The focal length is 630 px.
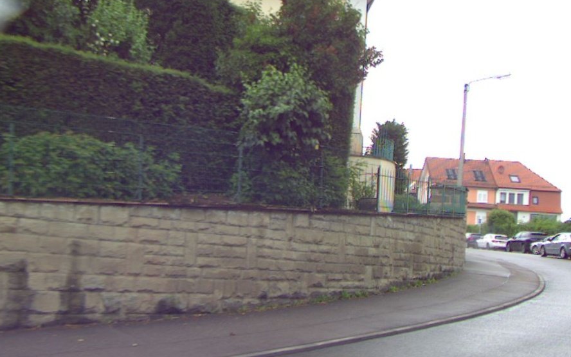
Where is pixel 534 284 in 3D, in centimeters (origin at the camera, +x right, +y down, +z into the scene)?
(671, 284, 1870)

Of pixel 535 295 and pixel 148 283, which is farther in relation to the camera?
pixel 535 295

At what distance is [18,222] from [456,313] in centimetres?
817

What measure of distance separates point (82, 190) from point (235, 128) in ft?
12.8

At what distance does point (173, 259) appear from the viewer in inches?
407

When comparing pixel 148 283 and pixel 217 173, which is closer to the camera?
pixel 148 283

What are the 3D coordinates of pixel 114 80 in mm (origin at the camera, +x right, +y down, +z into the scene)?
(-2842, -1577, 10363)

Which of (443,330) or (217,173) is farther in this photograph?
(217,173)

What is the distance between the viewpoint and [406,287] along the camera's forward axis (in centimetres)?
1550

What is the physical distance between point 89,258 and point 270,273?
3940 millimetres

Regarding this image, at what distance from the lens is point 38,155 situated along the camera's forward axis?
359 inches

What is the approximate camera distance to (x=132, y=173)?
10.1 m

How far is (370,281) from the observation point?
15.1m

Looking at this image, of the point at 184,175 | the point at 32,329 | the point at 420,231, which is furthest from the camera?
the point at 420,231

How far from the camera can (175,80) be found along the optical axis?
37.1ft

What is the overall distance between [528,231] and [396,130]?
1671cm

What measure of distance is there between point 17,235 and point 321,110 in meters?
6.15

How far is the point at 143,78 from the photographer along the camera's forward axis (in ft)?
35.4

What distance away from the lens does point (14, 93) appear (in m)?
9.15

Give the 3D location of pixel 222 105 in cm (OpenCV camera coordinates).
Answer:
(-124, -136, 1234)

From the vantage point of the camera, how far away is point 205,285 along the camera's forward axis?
10.8 meters

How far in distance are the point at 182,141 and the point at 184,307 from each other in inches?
115

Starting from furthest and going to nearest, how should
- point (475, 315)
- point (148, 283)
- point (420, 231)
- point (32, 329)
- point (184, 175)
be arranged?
point (420, 231) → point (475, 315) → point (184, 175) → point (148, 283) → point (32, 329)
